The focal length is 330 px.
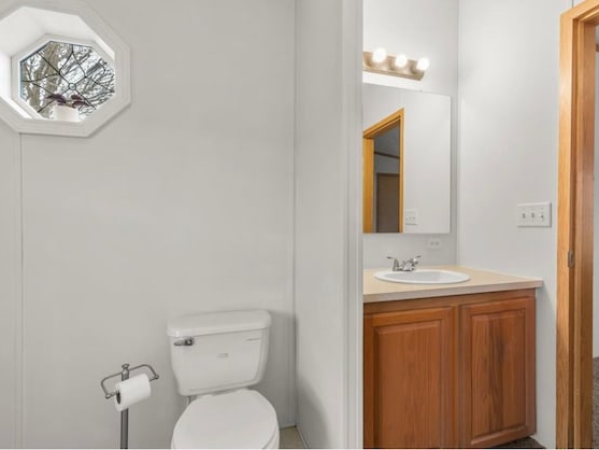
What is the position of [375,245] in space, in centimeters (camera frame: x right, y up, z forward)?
(48, -13, 207)

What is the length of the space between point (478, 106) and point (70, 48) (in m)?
2.24

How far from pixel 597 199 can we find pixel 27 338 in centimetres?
362

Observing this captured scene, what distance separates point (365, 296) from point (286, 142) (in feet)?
3.02

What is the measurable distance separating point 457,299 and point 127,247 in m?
1.54

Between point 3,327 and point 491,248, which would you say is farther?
point 491,248

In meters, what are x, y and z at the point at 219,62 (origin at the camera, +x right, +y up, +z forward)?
(-0.40, 0.81, 1.68)

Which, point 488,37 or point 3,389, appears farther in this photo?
point 488,37

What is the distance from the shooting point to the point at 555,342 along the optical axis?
5.01ft

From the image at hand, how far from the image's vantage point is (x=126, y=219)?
1.58 metres

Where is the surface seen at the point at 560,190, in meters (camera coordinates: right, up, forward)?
(1.21, 0.16, 1.50)

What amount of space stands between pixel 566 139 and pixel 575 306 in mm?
756

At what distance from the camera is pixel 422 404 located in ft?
4.69

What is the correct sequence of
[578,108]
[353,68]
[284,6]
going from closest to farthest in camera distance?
[353,68] < [578,108] < [284,6]

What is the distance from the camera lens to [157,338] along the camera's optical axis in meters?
1.62

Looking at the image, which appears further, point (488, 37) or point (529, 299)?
point (488, 37)

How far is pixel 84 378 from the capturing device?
1.54 meters

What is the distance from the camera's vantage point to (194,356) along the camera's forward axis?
1.42m

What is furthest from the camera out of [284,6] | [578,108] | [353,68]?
[284,6]

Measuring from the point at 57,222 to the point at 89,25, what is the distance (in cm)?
89

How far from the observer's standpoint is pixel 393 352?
4.53 ft

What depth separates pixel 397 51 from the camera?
209 centimetres

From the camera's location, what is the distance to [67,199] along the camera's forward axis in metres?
1.51
